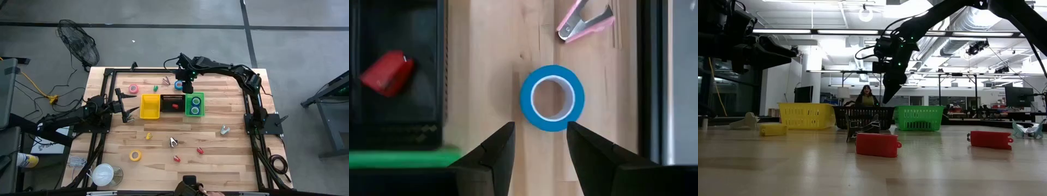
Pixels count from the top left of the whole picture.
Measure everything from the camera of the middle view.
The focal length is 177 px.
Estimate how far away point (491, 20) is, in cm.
18.0
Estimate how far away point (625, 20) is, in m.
0.194
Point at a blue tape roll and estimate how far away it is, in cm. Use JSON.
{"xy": [552, 98], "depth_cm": 18.6}
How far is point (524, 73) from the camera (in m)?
0.183
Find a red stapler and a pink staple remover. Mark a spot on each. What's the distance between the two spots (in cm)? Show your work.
Red stapler: pixel (388, 72), depth: about 14.9 cm
Pink staple remover: pixel (585, 23), depth: about 17.5 cm
Offset across the image: about 18.5 cm
Depth offset = 17.5 - 14.9 = 2.6 cm
Distance = sqrt(offset across the image^2 + depth offset^2) = sqrt(18.5^2 + 2.6^2) = 18.7 cm
